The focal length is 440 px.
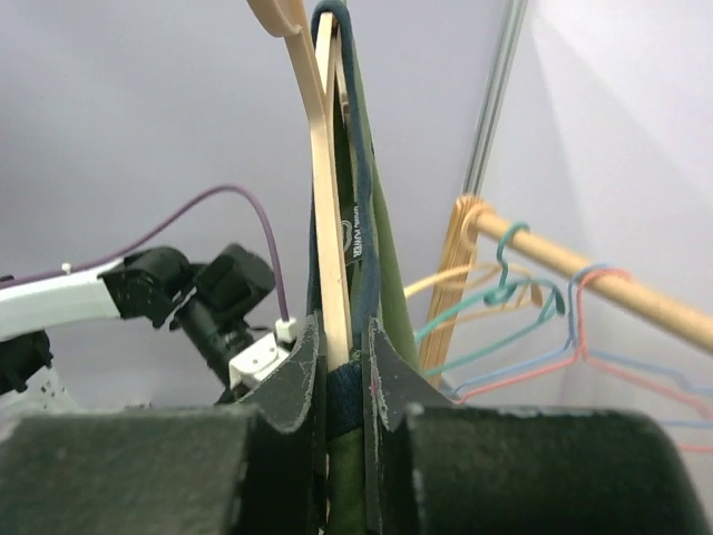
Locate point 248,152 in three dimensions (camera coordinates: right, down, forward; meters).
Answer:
(-0.197, -0.217, 0.810)

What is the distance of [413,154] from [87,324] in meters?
0.74

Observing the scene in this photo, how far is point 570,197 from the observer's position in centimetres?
81.4

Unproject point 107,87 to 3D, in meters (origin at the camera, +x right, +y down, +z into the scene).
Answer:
(-0.395, -0.289, 0.688)

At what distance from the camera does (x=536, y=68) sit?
0.87m

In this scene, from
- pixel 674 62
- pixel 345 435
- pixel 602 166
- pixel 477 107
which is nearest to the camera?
pixel 345 435

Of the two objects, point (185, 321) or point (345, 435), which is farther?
point (185, 321)

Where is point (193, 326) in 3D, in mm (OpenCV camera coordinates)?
(-176, 63, 474)

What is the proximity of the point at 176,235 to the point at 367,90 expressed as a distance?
467 mm

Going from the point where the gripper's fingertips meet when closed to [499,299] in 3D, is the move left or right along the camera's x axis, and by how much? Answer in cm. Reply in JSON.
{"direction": "right", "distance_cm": 19.4}

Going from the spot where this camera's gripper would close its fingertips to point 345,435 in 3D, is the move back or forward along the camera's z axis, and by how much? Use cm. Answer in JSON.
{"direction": "back", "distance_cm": 3.7}

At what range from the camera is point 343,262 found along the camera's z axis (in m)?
0.14

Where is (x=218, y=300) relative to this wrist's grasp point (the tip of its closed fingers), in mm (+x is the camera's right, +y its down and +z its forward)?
(-144, 13, 317)

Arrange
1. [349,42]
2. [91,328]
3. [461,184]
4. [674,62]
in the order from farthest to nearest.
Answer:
[461,184] → [91,328] → [674,62] → [349,42]

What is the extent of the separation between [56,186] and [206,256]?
278 mm

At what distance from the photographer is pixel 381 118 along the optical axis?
88.8cm

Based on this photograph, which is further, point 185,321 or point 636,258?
point 636,258

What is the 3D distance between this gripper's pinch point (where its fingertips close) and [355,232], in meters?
0.04

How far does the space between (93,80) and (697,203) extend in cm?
93.2

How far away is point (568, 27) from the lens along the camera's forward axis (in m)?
0.80

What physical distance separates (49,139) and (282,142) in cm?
37.9

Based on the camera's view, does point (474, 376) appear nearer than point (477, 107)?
No

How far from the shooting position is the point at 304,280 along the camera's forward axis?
3.197ft

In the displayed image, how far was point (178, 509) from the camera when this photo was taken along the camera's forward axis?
3.0 centimetres

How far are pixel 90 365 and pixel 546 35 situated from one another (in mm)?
1116

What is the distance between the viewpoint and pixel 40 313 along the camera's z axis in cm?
48.6

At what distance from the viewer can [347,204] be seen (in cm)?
17.5
